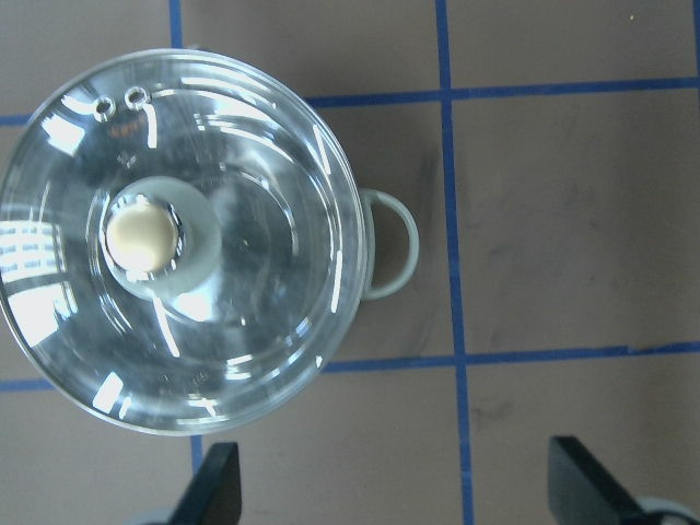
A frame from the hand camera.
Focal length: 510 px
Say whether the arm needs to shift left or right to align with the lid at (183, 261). left
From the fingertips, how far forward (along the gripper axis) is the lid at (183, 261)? 120 mm
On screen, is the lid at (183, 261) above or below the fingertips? above
